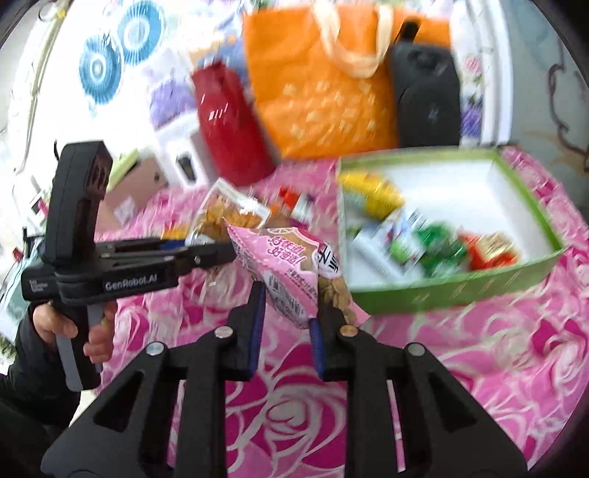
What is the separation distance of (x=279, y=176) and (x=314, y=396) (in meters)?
0.41

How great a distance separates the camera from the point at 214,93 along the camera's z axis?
391 millimetres

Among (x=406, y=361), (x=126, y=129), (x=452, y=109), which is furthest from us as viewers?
(x=126, y=129)

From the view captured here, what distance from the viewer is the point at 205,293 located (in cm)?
29.3

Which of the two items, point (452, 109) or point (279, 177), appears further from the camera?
point (279, 177)

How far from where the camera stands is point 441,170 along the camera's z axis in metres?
0.28

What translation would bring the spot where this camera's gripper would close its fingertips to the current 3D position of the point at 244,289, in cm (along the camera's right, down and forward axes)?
(-5.3, 3.8, 15.4)

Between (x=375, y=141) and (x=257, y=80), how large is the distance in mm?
266

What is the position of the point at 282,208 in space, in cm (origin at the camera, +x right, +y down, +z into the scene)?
(-0.3, -3.6, 36.0)

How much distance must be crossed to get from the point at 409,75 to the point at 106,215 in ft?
2.58

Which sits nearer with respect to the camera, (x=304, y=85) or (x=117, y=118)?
(x=304, y=85)

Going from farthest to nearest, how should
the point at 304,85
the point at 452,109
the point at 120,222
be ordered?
the point at 120,222, the point at 304,85, the point at 452,109

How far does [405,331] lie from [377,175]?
228 mm

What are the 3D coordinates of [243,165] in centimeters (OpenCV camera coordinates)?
(-9.0, -14.5, 47.6)

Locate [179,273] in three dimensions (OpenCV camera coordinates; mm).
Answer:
(-67, 27, 132)

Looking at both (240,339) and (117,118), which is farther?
(117,118)

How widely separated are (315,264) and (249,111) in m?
0.41

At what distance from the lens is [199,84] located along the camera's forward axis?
37.9cm

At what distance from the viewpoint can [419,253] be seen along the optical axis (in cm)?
21.5

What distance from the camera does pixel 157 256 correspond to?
0.13 metres

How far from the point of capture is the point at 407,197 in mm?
312

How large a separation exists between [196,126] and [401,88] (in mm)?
520

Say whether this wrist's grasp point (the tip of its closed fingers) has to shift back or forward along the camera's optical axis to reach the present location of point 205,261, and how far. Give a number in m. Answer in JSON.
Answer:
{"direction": "forward", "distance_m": 0.036}

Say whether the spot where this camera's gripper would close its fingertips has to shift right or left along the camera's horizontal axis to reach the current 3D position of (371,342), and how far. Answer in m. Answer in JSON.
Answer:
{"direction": "right", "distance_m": 0.030}

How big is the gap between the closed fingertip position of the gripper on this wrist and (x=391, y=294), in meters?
0.10

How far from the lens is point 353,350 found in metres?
0.07

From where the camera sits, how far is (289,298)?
10.4 centimetres
